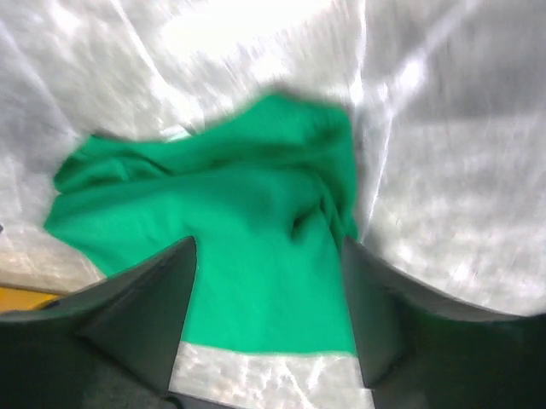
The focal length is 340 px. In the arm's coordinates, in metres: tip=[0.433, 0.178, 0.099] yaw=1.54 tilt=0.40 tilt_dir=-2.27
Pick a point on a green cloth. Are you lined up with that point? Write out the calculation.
Green cloth: at (260, 187)
Going straight down, the gripper lands at: (297, 188)
Error right in the image ≈ -0.020 m
Error up in the image ≈ 0.000 m
Image right, in the arm's axes = (cos(yaw), sin(yaw)) = (cos(1.54), sin(1.54)) = (0.031, 1.000)
Image up, in the arm's axes = (-sin(yaw), cos(yaw)) = (-1.000, 0.031)
Move = error right * image right + error up * image up = -0.020 * (0.031, 1.000) + 0.000 * (-1.000, 0.031) = (-0.001, -0.020) m
Goal = tip + move = (0.433, 0.178) + (-0.001, -0.020) = (0.432, 0.158) m
Distance to move = sqrt((-0.001)^2 + (-0.020)^2) = 0.02002 m
Lined up (within 0.02 m)? 0.02002 >= 0.02, so no
